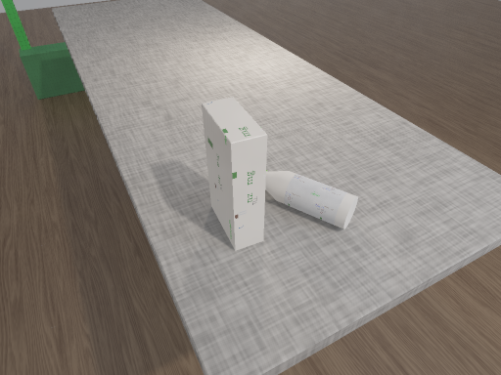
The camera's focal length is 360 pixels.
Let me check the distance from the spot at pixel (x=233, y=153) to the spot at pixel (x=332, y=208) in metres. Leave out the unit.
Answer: 0.194
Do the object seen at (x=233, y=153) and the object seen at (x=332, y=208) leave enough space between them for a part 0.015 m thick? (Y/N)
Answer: Y
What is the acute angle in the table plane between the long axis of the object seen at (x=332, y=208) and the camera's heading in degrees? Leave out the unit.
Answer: 58
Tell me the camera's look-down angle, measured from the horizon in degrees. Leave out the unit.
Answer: 41
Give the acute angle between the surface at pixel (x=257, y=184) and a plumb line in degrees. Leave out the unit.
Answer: 0
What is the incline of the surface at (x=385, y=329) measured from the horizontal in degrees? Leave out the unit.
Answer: 0
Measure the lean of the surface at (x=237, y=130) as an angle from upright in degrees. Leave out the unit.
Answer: 90
